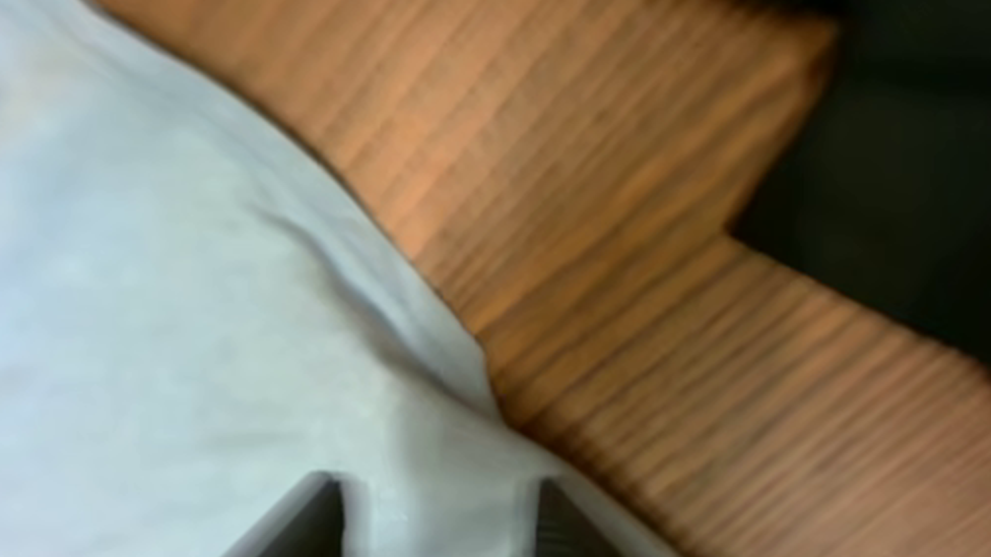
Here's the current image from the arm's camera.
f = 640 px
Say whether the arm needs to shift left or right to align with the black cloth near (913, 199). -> right
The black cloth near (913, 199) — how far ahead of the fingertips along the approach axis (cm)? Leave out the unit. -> 7.3
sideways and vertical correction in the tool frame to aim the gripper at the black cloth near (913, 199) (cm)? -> right by 11.2, then up by 2.5
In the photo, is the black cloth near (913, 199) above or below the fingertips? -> above
